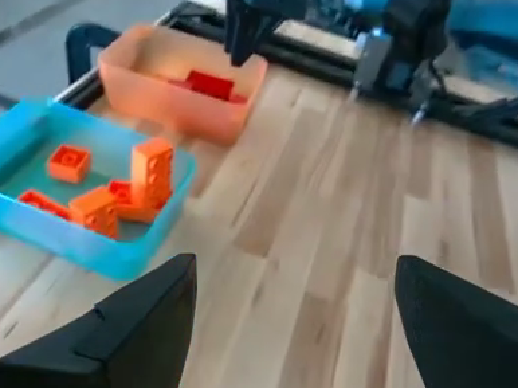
side-to-side offset of the orange blocks located at (108, 198) from fingertips
I need it in cm.
left 14 cm
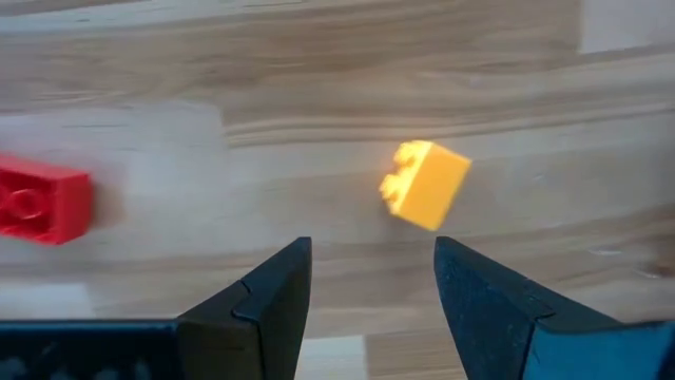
side-to-side offset of the small yellow block located at (424, 185) from fingertips
I need it in cm.
right 2 cm
